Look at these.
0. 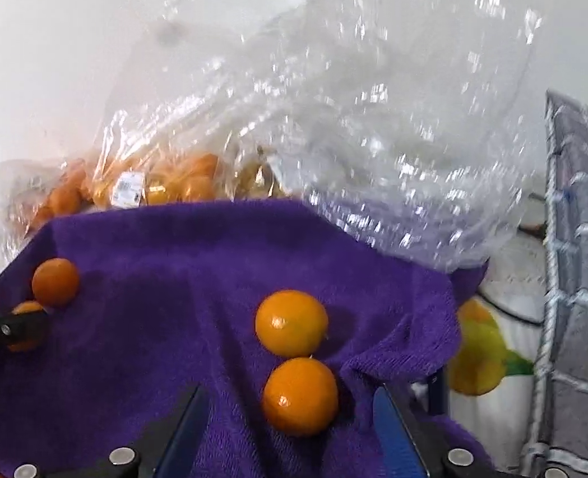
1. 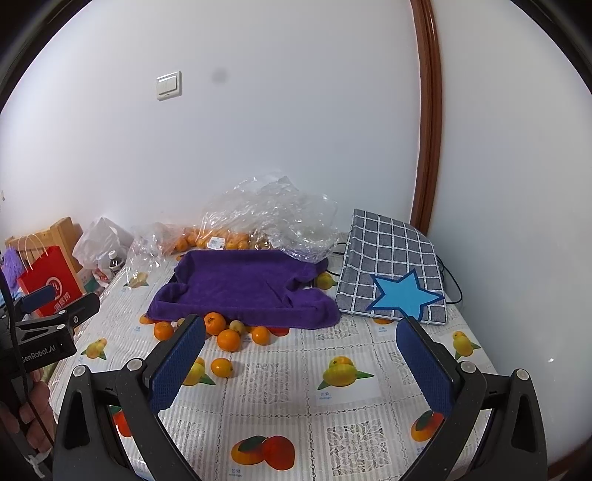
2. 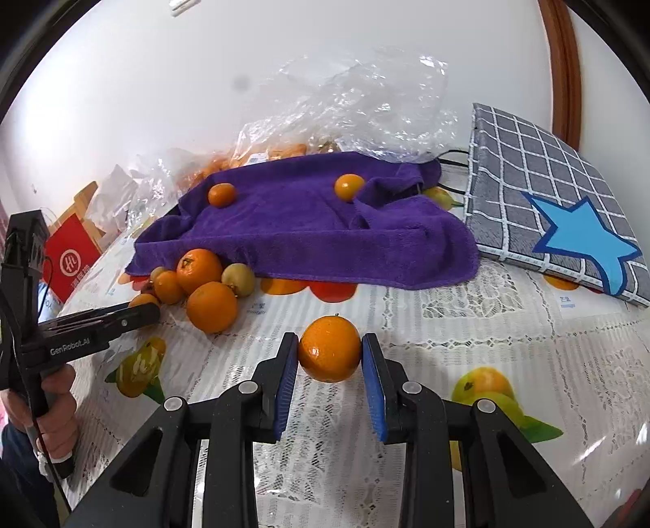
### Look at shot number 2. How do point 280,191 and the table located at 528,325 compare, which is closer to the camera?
table located at 528,325

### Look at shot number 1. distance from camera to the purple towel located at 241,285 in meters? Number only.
0.500

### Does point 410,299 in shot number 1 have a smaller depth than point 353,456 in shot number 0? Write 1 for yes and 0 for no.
0

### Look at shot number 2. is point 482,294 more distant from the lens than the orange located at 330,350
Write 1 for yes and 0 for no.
1

